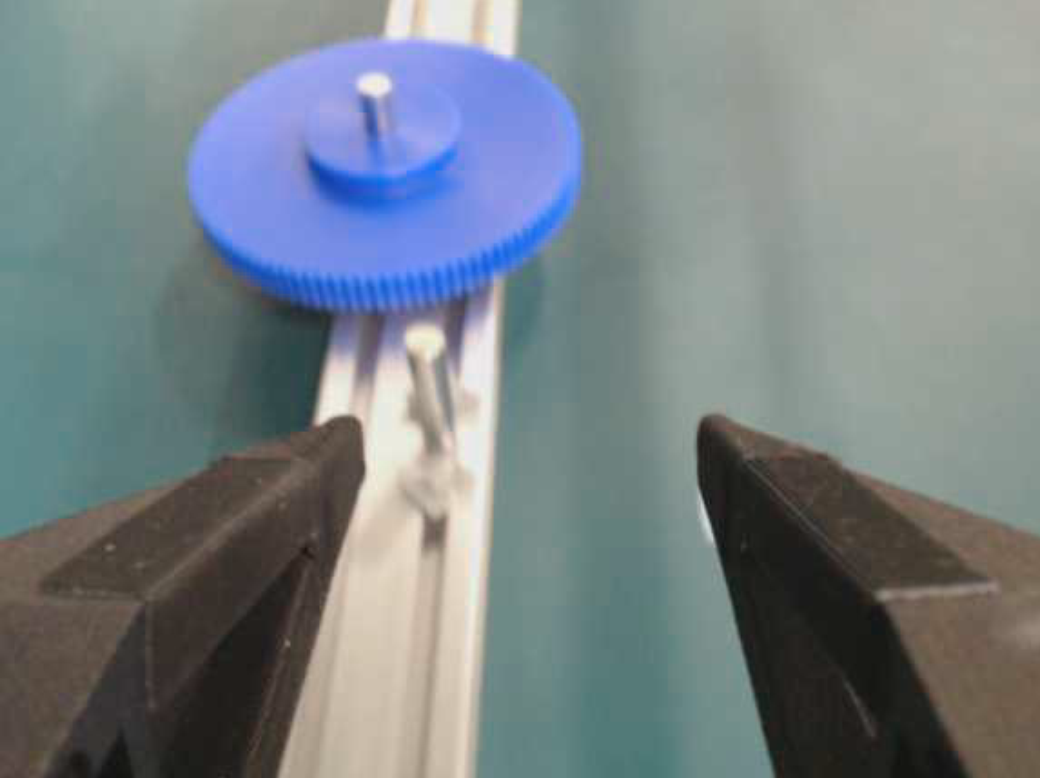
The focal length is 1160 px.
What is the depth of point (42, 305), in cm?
47.7
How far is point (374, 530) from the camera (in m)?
0.37
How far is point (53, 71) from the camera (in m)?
0.59
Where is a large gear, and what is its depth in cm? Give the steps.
Location: (349, 211)
Opposite edges: (189, 175), (579, 175)
Size in pixels = 579 - 189 = 390 px
Physical size ≈ 15.1 cm
Distance from the camera = focal length × physical size / size in pixels = 1160 × 15.1 / 390 = 44.9 cm
